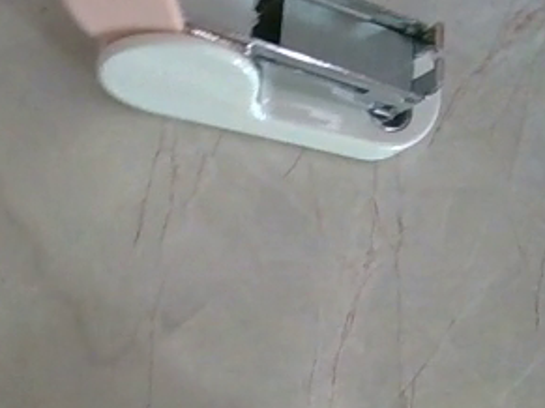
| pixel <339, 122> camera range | 13.4 centimetres |
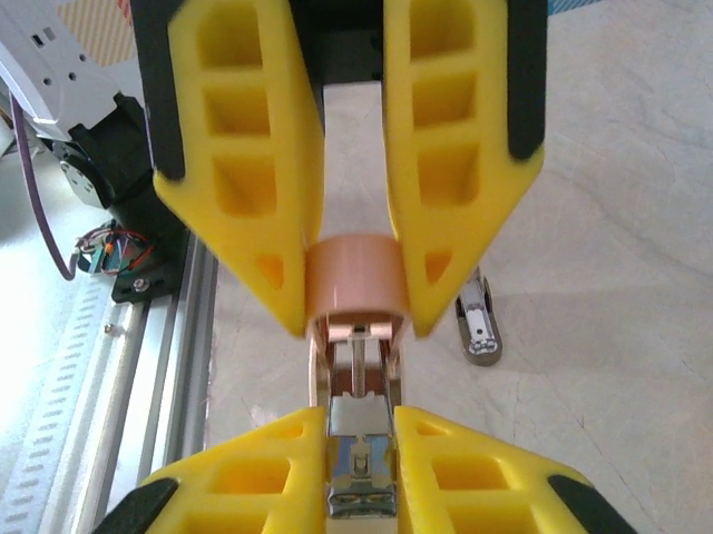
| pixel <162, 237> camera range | 45.7 centimetres |
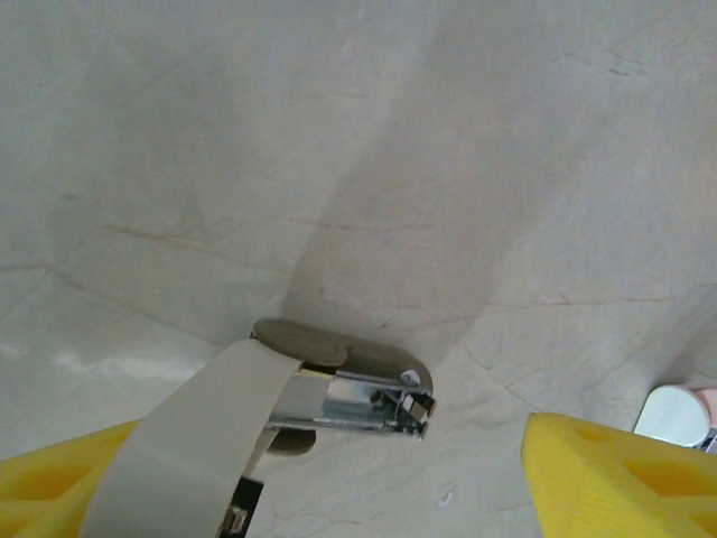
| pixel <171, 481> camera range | 6.0 centimetres |
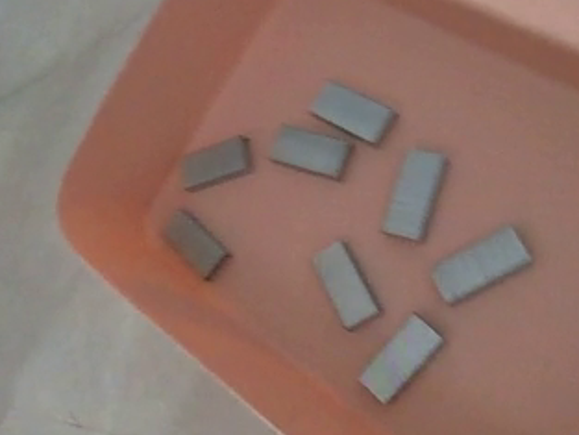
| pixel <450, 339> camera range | 21.9 centimetres |
